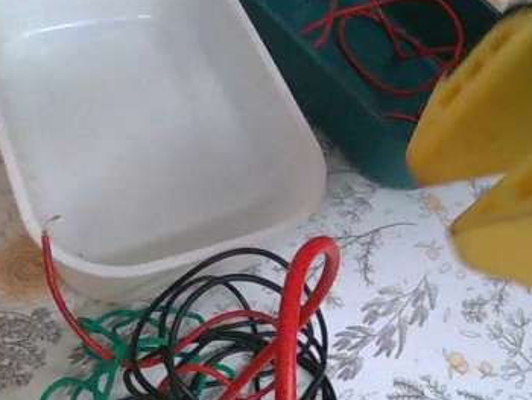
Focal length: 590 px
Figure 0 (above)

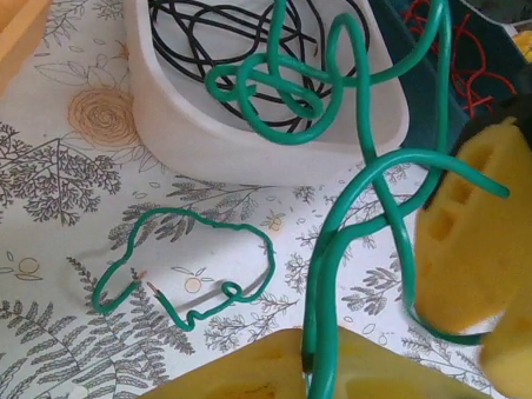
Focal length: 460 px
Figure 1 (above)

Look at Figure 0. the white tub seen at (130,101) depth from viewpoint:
0.410 m.
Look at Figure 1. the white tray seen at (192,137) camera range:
0.213 m.
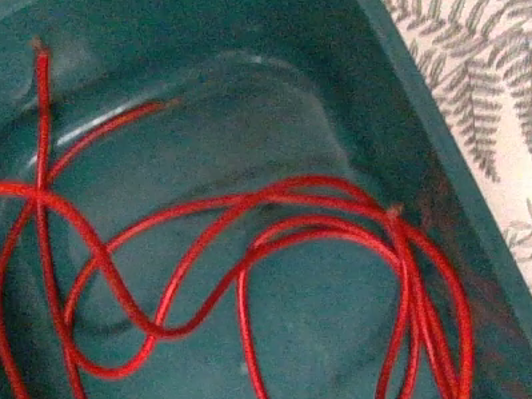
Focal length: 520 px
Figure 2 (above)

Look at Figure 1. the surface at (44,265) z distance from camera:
0.209 m.
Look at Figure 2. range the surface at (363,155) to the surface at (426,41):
0.052 m.
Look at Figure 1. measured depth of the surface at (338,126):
0.320 m.
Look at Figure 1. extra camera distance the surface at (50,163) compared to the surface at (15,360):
0.042 m.
